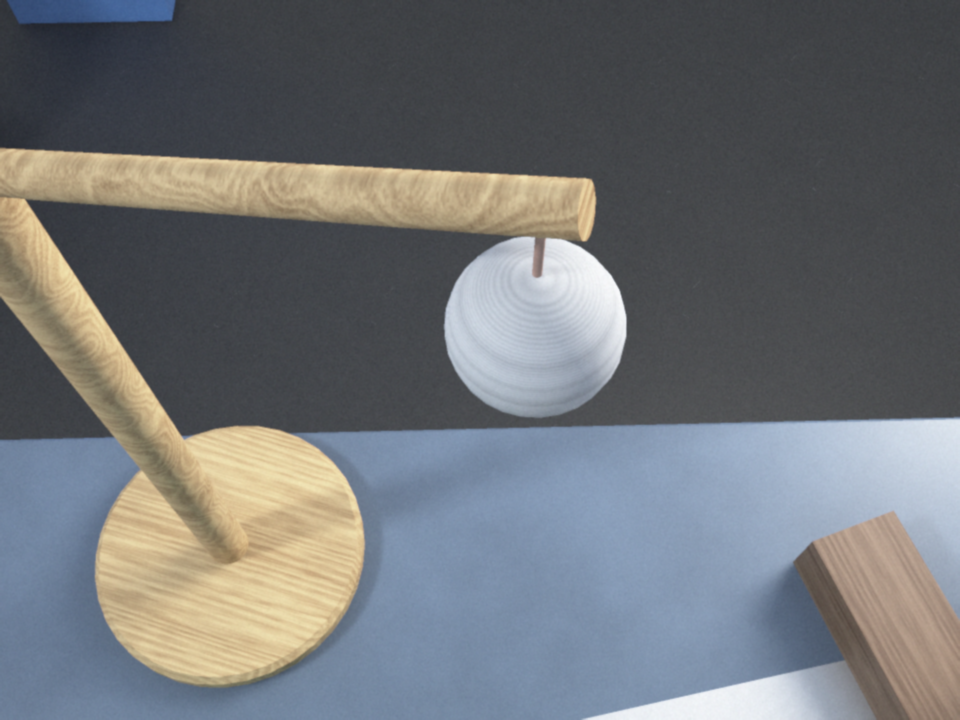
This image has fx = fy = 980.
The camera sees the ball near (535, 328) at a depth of 0.20 metres.
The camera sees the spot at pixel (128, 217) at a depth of 1.59 metres.
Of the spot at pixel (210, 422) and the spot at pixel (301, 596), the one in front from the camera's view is the spot at pixel (301, 596).
